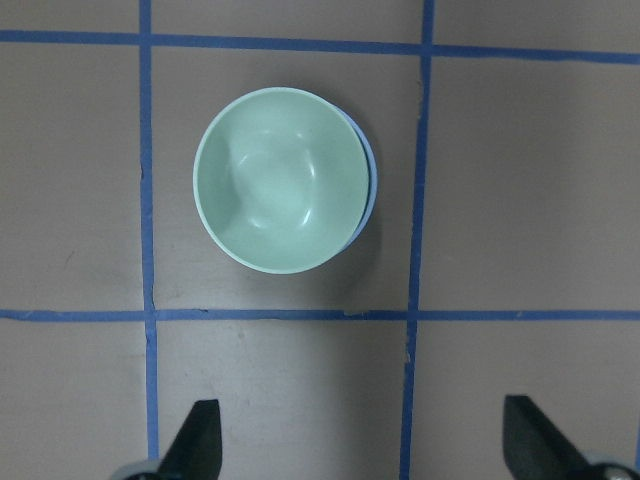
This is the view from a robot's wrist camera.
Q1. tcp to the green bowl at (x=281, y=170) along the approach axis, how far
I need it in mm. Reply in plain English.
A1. To be level with the green bowl at (x=281, y=170), the gripper must still advance 253 mm.

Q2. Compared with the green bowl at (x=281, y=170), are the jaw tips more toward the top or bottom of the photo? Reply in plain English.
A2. The jaw tips are nearer the bottom of the photo than the green bowl at (x=281, y=170).

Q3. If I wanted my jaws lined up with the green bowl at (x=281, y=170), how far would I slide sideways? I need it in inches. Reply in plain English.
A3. The side-to-side move that centers the gripper on the green bowl at (x=281, y=170) is 2.0 in left.

